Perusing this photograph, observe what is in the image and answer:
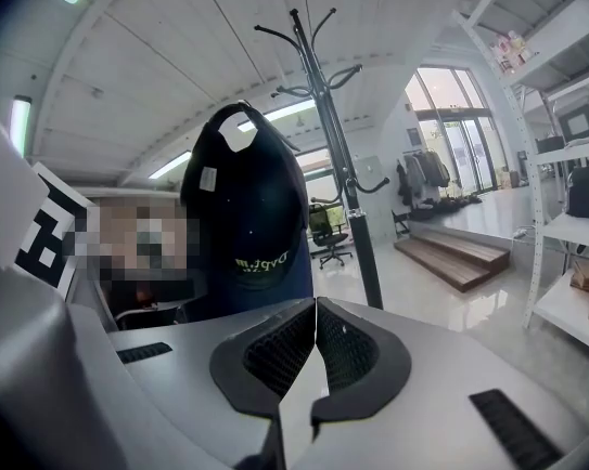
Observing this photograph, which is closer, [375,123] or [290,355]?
[290,355]

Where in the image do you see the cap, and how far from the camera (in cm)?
(244, 203), 18.8 cm

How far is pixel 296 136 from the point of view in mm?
3354

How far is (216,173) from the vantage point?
0.606ft

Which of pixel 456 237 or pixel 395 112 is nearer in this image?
pixel 456 237

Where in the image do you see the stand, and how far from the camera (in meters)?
[336,138], 0.376 meters

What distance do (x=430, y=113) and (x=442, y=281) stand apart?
4.333 meters

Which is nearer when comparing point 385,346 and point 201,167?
point 385,346

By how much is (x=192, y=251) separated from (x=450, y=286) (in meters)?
1.827

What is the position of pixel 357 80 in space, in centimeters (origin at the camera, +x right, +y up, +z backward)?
(89.0, 232.6, -172.4)

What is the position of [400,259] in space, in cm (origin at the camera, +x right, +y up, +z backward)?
(150.2, -37.8, -204.8)

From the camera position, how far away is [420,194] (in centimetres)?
268.5

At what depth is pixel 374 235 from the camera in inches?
120.94

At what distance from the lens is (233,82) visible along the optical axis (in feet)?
4.919

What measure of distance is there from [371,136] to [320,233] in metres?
2.411

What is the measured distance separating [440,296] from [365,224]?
137.3cm

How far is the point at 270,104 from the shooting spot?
2.091m

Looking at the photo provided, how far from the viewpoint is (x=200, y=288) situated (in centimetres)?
15.4

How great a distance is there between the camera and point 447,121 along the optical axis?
2.546 metres
